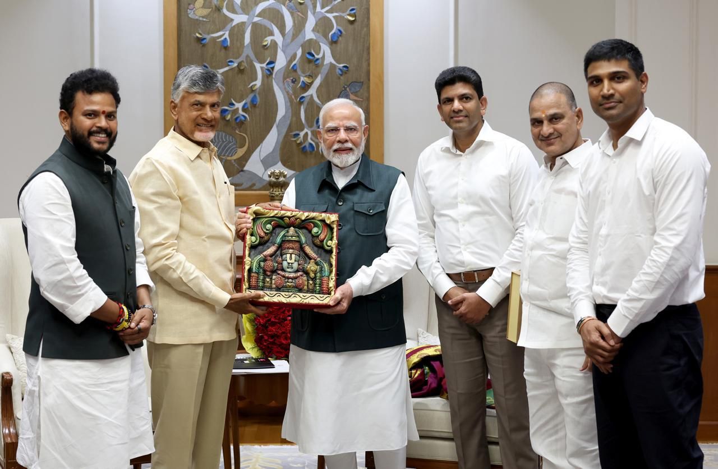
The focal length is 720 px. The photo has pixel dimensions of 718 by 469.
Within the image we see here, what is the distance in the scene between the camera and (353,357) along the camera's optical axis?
9.36 feet

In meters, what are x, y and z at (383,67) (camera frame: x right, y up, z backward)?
(0.17, 1.17, -5.02)

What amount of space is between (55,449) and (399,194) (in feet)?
5.18

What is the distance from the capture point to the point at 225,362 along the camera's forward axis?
2812 millimetres

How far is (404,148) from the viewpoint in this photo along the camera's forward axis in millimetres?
5074

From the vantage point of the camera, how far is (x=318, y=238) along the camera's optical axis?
2.79 metres

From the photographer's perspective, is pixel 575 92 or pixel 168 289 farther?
pixel 575 92

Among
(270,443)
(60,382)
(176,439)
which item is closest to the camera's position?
(60,382)

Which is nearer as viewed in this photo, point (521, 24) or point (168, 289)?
point (168, 289)

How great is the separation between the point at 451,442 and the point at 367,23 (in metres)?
3.00

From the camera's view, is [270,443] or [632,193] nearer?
[632,193]

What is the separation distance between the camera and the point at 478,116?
3135 mm

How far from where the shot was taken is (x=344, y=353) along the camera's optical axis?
284 cm

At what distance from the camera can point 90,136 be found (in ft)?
7.41

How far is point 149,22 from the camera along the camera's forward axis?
497cm

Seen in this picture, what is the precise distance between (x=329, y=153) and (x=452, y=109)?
1.94 feet

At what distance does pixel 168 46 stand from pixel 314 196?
2.54 m

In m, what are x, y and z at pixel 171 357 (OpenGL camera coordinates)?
(-0.69, -0.46, -2.65)

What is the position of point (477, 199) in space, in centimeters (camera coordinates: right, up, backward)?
(51, 15, -308)

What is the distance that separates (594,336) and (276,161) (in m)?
3.22

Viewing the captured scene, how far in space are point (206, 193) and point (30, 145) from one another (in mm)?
2537

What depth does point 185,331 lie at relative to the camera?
2654mm

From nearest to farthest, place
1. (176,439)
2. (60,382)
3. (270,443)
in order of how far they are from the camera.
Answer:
(60,382)
(176,439)
(270,443)
